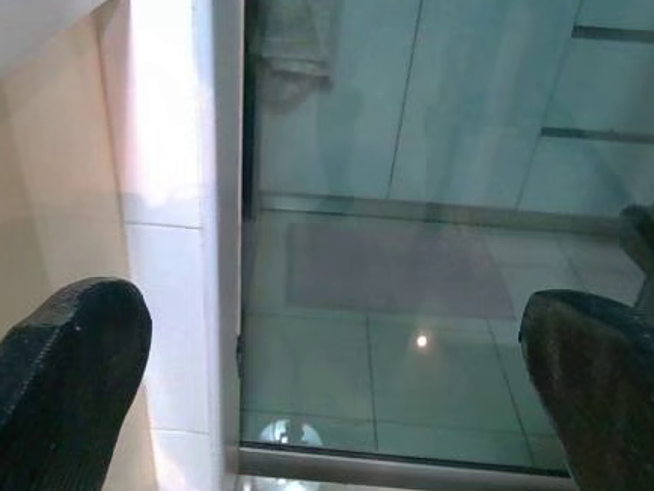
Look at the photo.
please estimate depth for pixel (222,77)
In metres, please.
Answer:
About 0.481 m
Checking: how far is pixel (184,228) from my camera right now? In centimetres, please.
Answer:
About 51.0 cm
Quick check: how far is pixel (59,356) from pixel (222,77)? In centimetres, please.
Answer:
About 43.9 cm
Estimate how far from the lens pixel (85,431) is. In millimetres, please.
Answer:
About 75 mm
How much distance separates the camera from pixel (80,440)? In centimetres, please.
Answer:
About 7.3 cm
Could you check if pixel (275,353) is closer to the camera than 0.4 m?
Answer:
No
